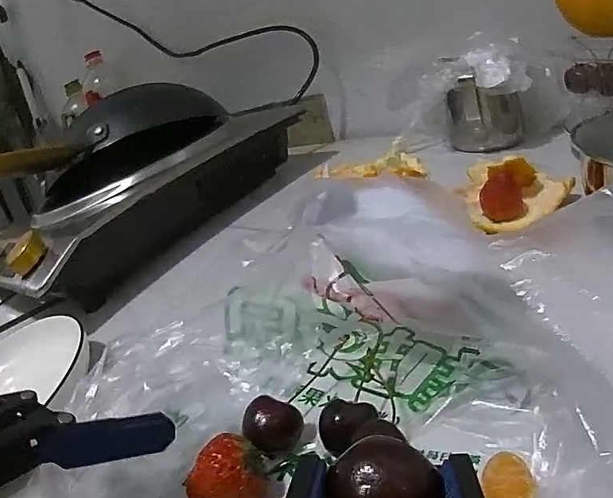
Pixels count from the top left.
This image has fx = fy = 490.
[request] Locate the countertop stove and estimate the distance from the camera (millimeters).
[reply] (168, 193), 469 mm
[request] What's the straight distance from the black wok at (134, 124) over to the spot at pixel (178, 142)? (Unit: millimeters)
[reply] 77 mm.
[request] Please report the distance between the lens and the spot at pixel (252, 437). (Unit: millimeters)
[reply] 209 mm.
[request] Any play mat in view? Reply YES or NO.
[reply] NO.
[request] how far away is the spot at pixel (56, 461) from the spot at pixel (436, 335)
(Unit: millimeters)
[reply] 188 mm.
